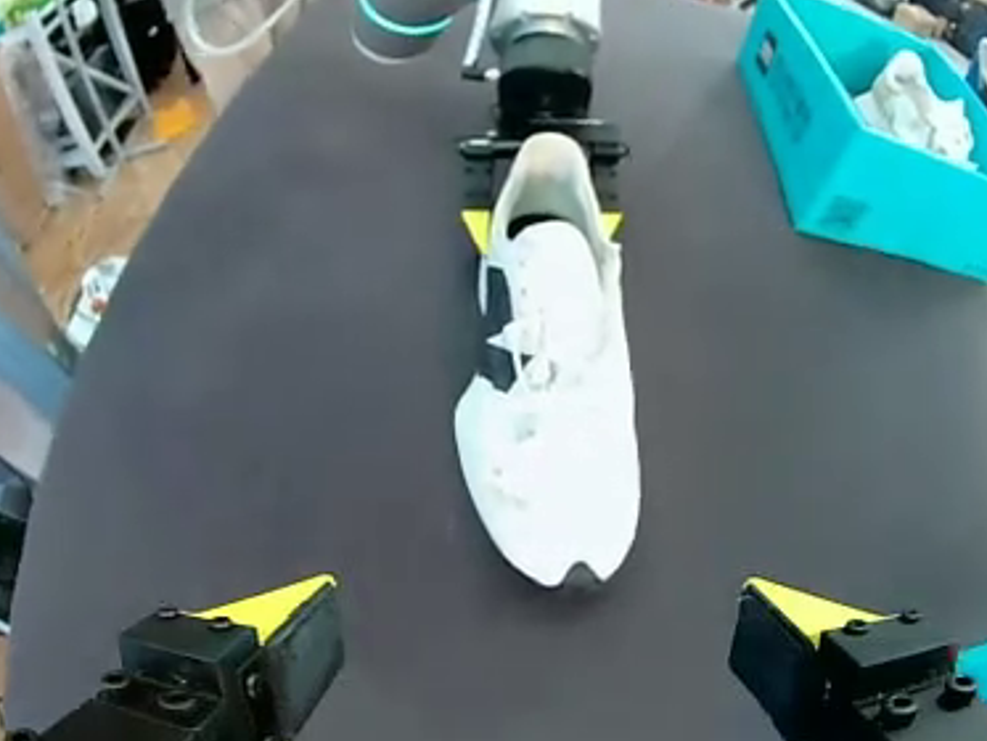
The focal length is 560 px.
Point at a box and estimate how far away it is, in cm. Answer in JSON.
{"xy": [863, 191], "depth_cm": 43.7}
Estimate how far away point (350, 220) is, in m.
0.454
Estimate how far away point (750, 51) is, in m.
0.608
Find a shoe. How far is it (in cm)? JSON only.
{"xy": [546, 437], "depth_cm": 30.2}
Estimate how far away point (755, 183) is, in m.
0.528
